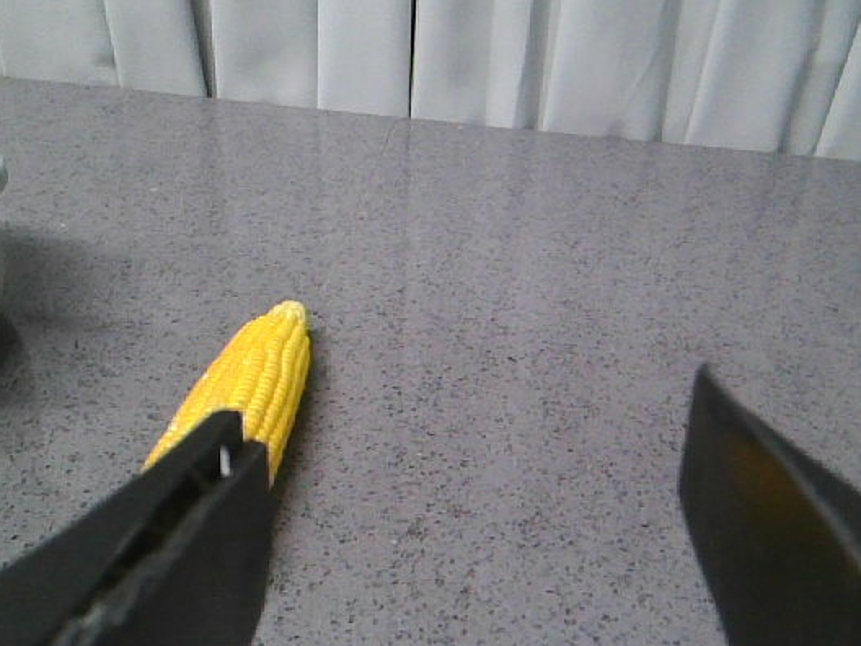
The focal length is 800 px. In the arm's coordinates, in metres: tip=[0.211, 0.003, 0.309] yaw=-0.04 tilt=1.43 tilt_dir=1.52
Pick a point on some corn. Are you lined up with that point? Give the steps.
Corn: at (242, 387)
Spot straight below the gripper: below the image
Gap right in the image: about -0.094 m
Gap up in the image: about 0.200 m
Image right, in the arm's axes = (cos(yaw), sin(yaw)) = (cos(-0.04), sin(-0.04)) = (0.999, -0.040)
Image up, in the arm's axes = (-sin(yaw), cos(yaw)) = (0.040, 0.999)
Move = gap right * image right + gap up * image up = -0.094 * (0.999, -0.040) + 0.200 * (0.040, 0.999) = (-0.086, 0.204) m
New position = tip + move = (0.211, 0.003) + (-0.086, 0.204) = (0.125, 0.207) m
Length of the move = sqrt((-0.086)^2 + 0.204^2) = 0.221 m
Lined up (within 0.02 m)? 0.221 >= 0.02, so no
